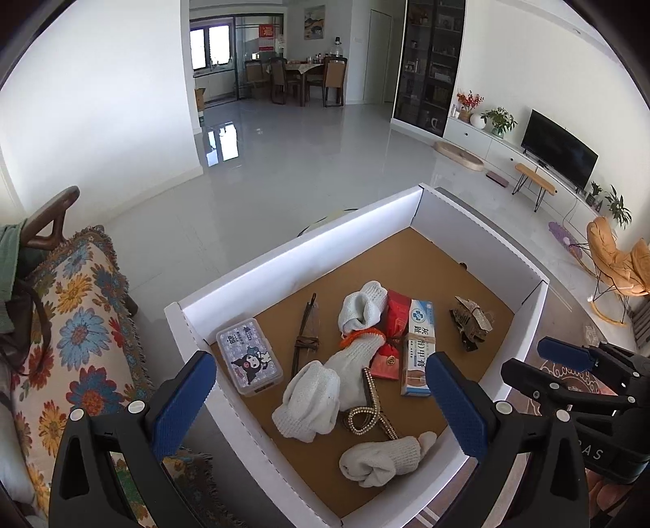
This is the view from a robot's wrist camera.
1. Camera-to-white box at 284,260 range?
12.8 inches
2. Camera-to-point at 311,180 range?
67.8 inches
3. Camera-to-point at 235,288 range?
11.7 inches
4. Camera-to-point at 385,487 range?
8.6 inches
5. Camera-to-point at 227,461 range?
25.8 inches
6. Camera-to-point at 477,374 range?
12.1 inches
7. Which is the closer of the two, the point at 222,188 or the point at 151,336?
the point at 151,336
